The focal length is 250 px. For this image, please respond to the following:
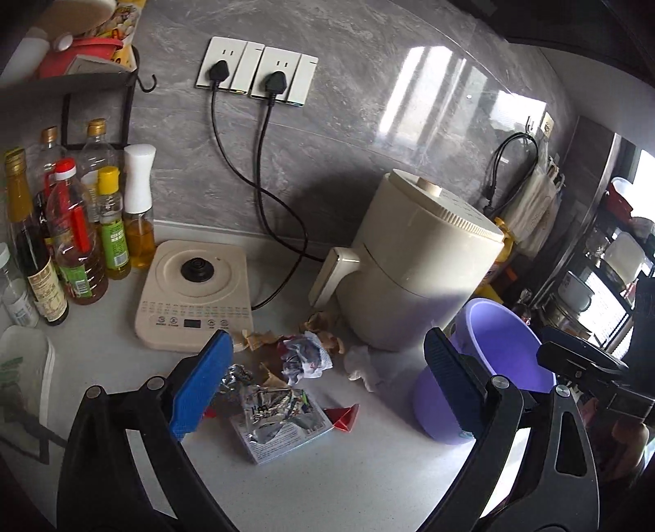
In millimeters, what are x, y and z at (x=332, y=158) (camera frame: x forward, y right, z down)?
(416, 10, -183)

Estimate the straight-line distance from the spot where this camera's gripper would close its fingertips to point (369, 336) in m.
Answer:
0.28

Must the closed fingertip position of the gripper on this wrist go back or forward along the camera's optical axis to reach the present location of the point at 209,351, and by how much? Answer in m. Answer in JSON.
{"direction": "back", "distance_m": 0.042}

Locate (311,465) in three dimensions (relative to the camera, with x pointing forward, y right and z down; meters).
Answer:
(0.219, -0.017, 0.233)

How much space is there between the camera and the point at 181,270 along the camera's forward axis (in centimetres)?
35.5

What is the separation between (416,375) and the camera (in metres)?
0.38

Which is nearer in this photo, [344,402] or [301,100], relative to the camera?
[344,402]

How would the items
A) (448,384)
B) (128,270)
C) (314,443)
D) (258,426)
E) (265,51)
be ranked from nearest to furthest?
(448,384)
(258,426)
(314,443)
(265,51)
(128,270)

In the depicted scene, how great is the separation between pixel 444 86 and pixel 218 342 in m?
0.53

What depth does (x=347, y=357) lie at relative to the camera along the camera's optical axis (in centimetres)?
35.4

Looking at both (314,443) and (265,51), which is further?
(265,51)

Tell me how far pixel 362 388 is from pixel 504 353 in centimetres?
24.5

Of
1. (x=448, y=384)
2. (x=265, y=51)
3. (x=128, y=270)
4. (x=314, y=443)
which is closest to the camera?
(x=448, y=384)

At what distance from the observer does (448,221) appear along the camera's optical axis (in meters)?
0.27

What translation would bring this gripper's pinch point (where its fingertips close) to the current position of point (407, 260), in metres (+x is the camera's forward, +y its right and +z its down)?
(0.186, 0.105, -0.038)

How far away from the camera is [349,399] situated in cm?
31.1

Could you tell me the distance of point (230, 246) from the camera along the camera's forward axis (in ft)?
1.47

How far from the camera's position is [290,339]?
30.4 cm

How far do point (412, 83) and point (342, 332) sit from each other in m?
0.46

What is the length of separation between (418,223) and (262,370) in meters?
0.27

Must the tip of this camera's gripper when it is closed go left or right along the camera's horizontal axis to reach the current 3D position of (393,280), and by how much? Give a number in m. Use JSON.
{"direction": "right", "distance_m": 0.091}

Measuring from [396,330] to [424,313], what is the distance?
5.2cm

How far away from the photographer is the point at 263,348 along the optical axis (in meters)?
0.33

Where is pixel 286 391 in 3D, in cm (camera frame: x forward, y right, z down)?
(23.6, -4.2, 13.3)

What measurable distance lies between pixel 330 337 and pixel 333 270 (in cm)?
9.7

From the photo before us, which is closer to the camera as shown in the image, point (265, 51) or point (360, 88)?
point (265, 51)

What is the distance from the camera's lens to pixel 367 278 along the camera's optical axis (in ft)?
1.22
